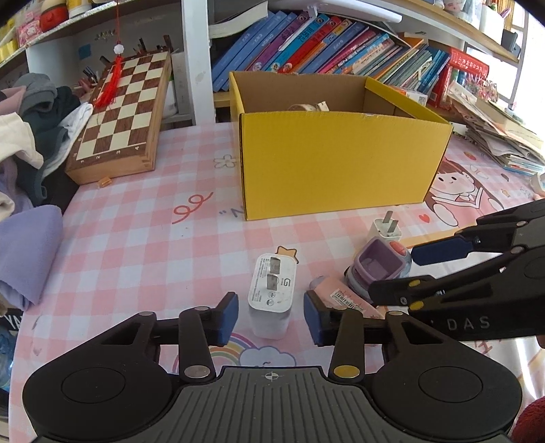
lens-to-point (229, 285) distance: 8 in.
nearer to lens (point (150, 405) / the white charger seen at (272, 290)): Point (150, 405).
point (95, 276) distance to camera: 8 in.
